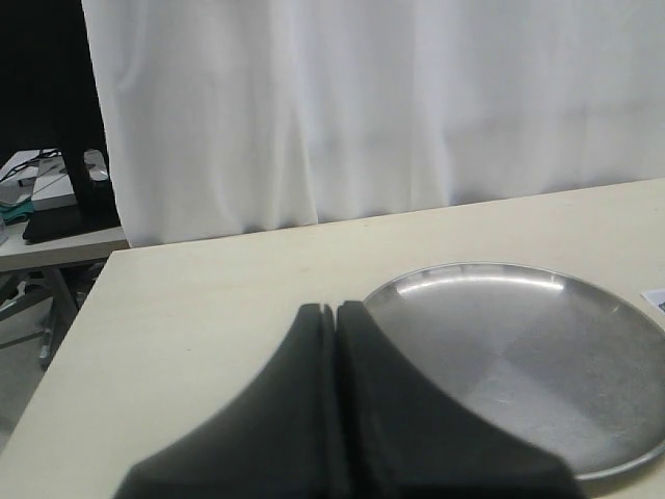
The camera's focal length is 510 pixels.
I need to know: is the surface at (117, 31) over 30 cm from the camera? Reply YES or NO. YES.
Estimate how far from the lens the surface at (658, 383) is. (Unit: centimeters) About 38.0 cm.
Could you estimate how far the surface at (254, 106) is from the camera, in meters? About 0.611 m.
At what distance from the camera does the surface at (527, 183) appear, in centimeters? About 72.9 cm.
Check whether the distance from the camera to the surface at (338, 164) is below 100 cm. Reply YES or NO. YES.
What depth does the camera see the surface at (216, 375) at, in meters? About 0.436 m.
